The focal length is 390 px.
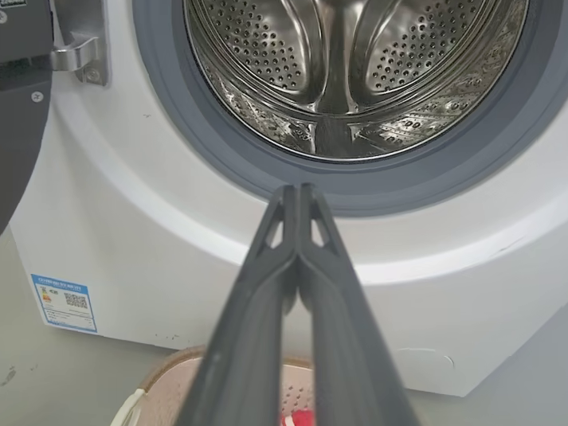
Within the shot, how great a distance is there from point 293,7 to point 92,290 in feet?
1.69

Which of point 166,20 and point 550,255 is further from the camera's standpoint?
point 550,255

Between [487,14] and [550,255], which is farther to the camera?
[487,14]

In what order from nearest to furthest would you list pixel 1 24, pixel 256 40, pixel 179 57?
pixel 1 24
pixel 179 57
pixel 256 40

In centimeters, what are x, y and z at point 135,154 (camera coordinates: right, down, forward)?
(-14.0, -5.6, 37.2)

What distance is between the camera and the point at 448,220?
1.272 ft

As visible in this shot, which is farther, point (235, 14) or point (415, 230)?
point (235, 14)

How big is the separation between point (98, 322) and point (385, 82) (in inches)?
23.53

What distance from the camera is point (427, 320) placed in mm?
466

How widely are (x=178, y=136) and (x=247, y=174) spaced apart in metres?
0.07

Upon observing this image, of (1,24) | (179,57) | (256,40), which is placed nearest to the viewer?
(1,24)

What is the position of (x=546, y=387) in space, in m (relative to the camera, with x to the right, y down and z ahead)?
(0.441, 0.294, 0.651)

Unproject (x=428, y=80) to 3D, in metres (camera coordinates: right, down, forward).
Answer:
(0.259, -0.238, 0.671)

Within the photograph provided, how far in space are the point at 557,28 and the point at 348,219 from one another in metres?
0.24

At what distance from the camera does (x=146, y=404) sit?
415mm

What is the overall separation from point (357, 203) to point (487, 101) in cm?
15.7

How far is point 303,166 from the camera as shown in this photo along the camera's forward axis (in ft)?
1.38

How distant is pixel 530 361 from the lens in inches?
27.00

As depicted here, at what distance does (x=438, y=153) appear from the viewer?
14.96 inches

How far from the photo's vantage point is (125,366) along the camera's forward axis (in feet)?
1.86

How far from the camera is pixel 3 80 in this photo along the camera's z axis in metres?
0.25

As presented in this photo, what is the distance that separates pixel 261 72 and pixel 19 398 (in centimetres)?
59.8

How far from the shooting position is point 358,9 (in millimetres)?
609
